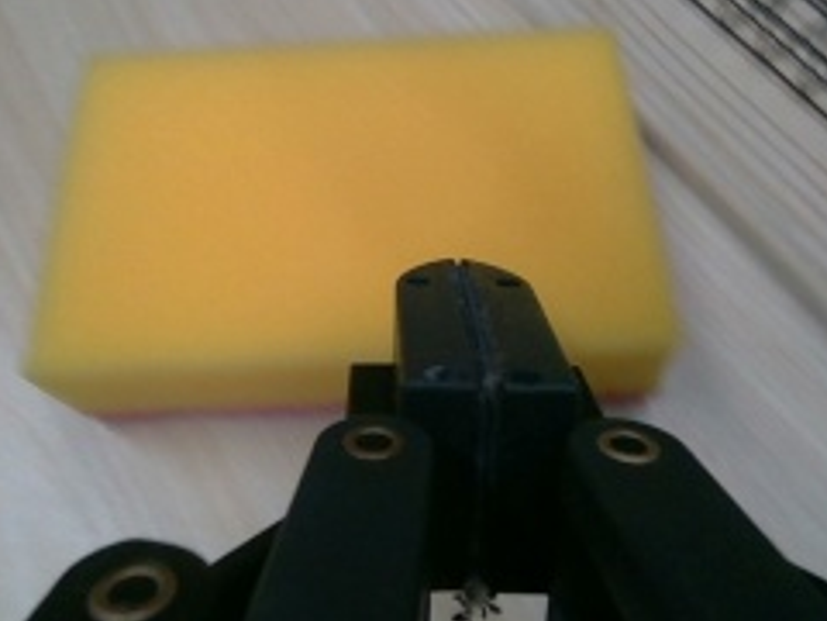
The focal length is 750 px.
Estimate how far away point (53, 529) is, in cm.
14.0
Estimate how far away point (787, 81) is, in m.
0.17
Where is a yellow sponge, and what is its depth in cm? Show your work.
Position in the image: (287, 170)
Opposite edges: (54, 234), (653, 210)
Apparent size = √((653 − 54)² + (234 − 210)²) = 599 px
Actual size ≈ 10.7 cm
Distance = focal length × actual size / apparent size = 750 × 10.7 / 599 = 13.4 cm
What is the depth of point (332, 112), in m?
0.14
